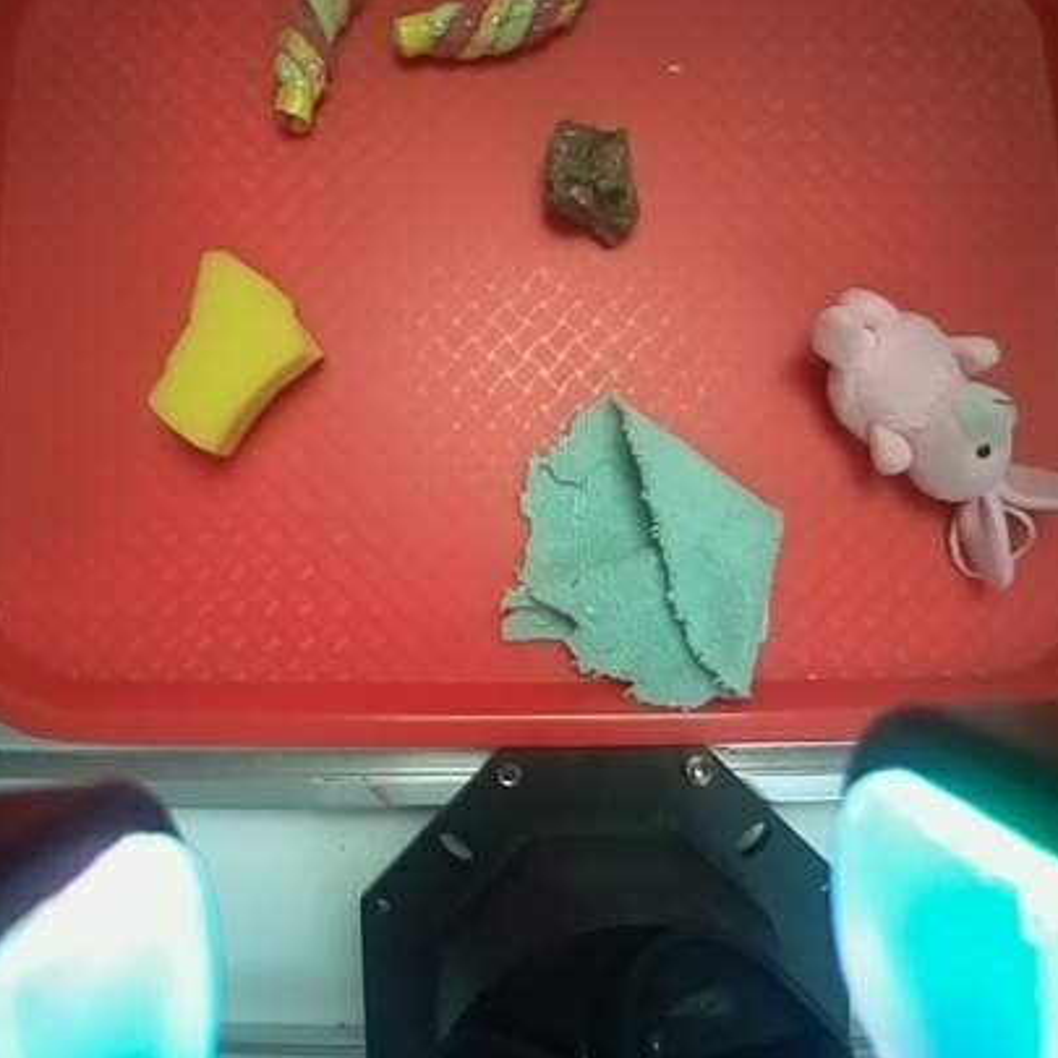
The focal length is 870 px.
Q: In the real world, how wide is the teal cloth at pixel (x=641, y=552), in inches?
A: 3.6 inches
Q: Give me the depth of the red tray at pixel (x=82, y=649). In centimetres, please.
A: 29.7 centimetres
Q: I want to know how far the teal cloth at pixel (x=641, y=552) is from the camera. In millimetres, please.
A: 286 millimetres
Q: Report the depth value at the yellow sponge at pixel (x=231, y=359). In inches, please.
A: 10.6 inches
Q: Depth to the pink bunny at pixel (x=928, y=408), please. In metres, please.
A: 0.280 metres
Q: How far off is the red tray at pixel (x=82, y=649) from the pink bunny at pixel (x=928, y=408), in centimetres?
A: 30.0 centimetres
